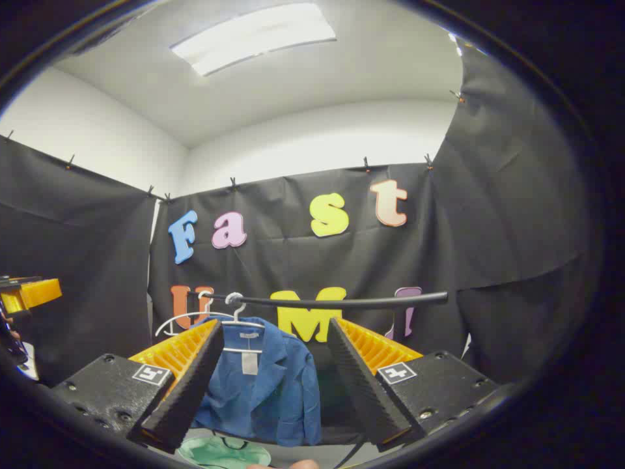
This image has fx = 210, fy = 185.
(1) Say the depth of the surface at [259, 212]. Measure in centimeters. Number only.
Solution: 109.6
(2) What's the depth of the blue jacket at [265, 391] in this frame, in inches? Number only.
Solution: 15.1
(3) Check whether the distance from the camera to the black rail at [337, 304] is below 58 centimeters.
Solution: yes
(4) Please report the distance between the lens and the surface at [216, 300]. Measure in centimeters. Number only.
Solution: 92.7
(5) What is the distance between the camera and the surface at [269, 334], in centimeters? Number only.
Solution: 46.8
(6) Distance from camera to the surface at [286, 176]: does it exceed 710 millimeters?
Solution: yes
